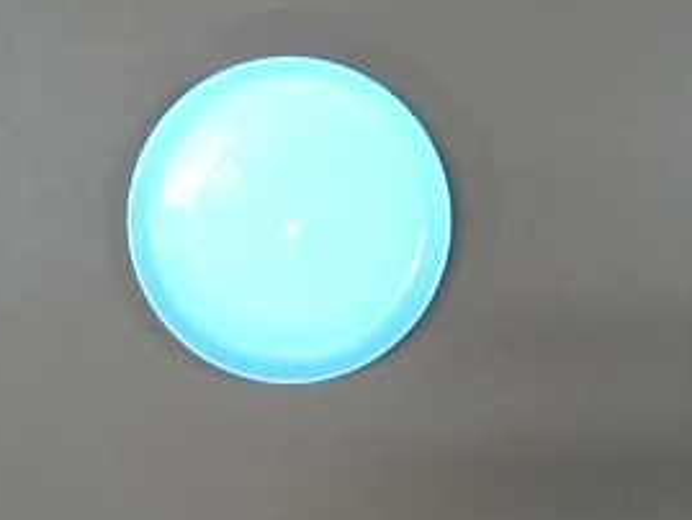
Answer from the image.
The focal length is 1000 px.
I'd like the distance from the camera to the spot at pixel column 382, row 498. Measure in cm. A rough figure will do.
The spot at pixel column 382, row 498 sits about 60 cm away.
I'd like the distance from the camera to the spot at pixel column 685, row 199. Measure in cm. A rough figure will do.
The spot at pixel column 685, row 199 sits about 60 cm away.
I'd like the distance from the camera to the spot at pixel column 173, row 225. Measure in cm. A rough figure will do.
The spot at pixel column 173, row 225 sits about 59 cm away.
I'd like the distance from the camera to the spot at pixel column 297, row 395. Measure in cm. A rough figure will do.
The spot at pixel column 297, row 395 sits about 60 cm away.
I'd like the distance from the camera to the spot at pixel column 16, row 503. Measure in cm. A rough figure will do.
The spot at pixel column 16, row 503 sits about 60 cm away.
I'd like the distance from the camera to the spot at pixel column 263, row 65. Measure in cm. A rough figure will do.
The spot at pixel column 263, row 65 sits about 57 cm away.
